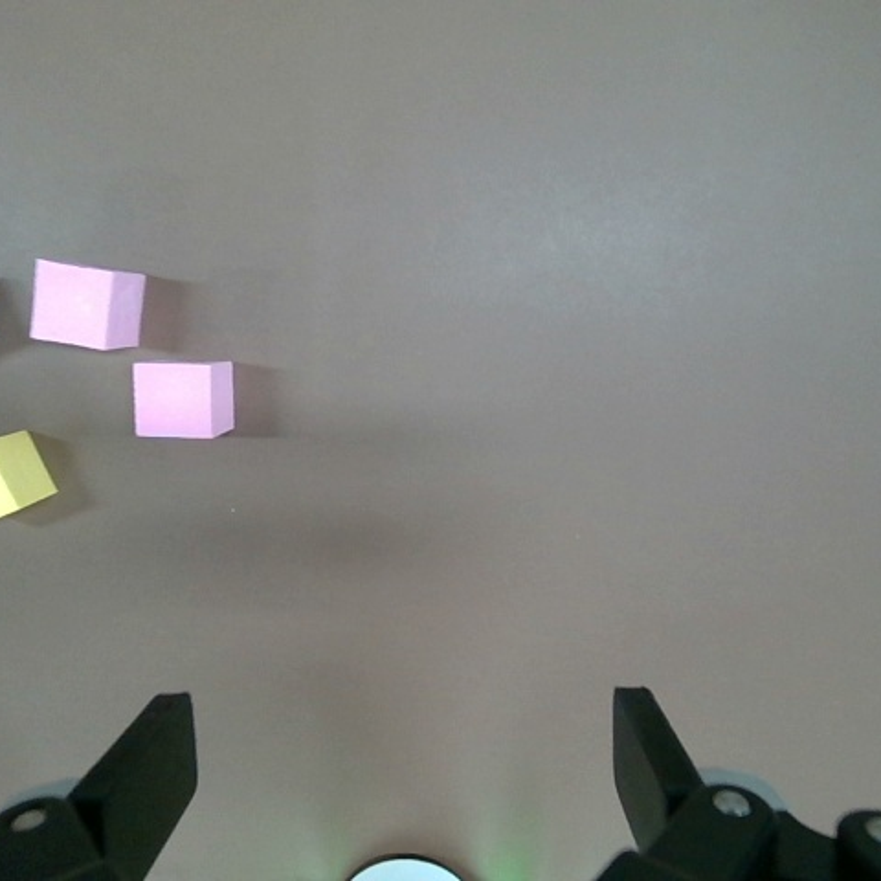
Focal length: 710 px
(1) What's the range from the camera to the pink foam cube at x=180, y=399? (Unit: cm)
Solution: ~56.6 centimetres.
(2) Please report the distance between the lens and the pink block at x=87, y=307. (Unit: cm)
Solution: ~55.5 centimetres.
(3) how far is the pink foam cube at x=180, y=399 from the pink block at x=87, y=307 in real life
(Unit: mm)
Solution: ~101 millimetres.
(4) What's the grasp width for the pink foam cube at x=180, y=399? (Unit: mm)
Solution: ~77 millimetres.
